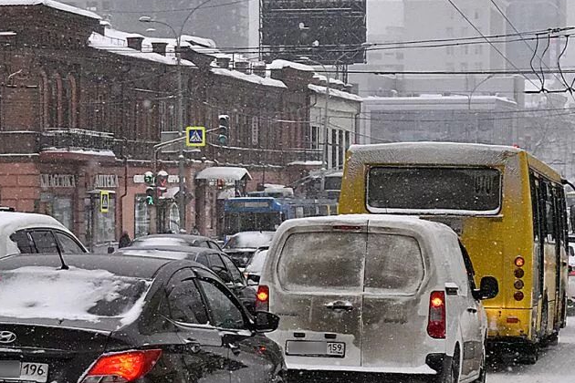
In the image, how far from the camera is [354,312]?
12.9m

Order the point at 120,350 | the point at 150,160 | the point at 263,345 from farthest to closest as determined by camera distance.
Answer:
the point at 150,160, the point at 263,345, the point at 120,350

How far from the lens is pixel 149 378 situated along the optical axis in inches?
315

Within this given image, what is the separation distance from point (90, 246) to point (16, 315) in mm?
51819

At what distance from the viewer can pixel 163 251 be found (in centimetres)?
2335

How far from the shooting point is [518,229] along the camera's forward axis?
1741 centimetres

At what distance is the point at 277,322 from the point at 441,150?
8.15 m

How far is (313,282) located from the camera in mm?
13161

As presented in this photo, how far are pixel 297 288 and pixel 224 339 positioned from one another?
3884 mm

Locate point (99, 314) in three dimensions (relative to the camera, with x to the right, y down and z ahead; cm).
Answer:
(-108, 71, 822)

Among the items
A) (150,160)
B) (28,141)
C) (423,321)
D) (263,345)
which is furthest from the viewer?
(150,160)

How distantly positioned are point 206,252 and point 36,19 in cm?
3567

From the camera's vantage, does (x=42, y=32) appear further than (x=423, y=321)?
Yes

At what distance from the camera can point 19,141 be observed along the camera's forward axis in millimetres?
55978

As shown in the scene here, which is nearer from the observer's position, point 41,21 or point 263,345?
point 263,345

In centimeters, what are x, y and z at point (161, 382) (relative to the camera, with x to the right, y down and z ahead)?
(-72, 108, 809)

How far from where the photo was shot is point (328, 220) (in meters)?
13.3

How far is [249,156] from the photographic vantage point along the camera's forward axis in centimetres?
7957

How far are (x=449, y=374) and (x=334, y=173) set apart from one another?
5825 centimetres

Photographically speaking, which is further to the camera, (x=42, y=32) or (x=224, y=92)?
(x=224, y=92)

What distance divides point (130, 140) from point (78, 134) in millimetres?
7839

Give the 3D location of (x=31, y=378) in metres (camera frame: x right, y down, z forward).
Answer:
(-1.41, 1.03, 7.86)

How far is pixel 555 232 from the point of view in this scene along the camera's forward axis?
2076cm
